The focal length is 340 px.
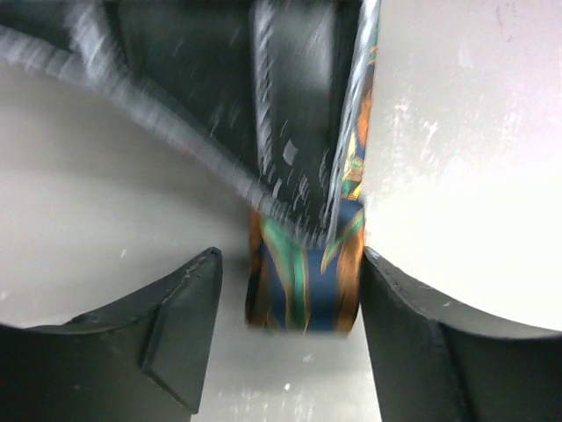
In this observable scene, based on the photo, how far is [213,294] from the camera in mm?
136

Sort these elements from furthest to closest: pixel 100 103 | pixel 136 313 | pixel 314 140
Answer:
pixel 100 103
pixel 314 140
pixel 136 313

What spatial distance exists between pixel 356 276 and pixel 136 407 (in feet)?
0.250

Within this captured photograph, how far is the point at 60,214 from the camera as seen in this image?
0.146 metres

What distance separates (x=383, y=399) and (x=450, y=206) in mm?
93

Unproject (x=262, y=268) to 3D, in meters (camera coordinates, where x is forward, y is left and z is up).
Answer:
(0.120, 0.008, -0.020)

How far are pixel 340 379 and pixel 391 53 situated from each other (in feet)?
0.497

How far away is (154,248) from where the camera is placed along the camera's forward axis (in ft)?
0.491

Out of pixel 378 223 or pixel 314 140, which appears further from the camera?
pixel 378 223

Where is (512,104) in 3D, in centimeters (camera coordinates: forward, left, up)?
(15.9, -10.6, 5.0)

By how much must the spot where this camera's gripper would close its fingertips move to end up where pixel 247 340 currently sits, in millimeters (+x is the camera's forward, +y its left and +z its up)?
(6, 18, -39)

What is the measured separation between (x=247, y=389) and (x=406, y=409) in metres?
0.091

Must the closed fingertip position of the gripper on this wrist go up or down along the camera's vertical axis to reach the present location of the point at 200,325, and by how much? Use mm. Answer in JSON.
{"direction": "down", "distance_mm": 20}

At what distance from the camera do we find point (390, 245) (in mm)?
158

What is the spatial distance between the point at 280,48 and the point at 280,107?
0.015m

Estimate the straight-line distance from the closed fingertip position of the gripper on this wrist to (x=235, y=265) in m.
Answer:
0.024

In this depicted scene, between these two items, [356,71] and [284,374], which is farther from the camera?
[284,374]

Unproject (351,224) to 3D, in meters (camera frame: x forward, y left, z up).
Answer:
(0.118, -0.023, -0.004)

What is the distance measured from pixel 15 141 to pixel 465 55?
0.201m

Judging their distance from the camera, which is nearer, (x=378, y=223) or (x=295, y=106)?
(x=295, y=106)

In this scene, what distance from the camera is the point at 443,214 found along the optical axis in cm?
15.9

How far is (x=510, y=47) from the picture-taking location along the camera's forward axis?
158mm

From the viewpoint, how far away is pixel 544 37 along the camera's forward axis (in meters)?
0.159

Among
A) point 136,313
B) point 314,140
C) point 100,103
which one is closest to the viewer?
point 136,313

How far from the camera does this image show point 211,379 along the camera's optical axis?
0.155m

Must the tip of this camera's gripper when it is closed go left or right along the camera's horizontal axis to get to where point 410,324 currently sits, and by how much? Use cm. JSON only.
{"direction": "right", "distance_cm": 2.9}

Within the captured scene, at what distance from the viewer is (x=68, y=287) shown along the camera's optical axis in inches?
5.80
